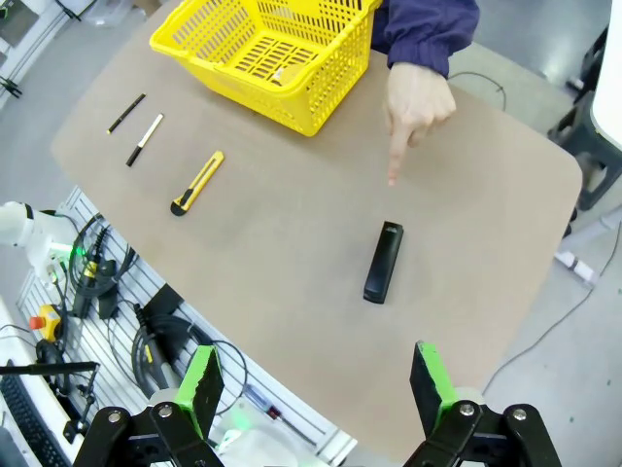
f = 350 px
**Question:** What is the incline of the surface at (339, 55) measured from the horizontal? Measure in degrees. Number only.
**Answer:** 75

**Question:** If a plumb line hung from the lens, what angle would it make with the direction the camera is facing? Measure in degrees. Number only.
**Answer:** 20

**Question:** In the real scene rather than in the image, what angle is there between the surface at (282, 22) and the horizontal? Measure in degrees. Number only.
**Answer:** 86

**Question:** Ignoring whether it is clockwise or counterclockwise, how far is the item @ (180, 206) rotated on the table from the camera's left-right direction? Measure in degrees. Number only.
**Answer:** 49

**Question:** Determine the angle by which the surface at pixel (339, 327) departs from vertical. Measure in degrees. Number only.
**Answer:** 90

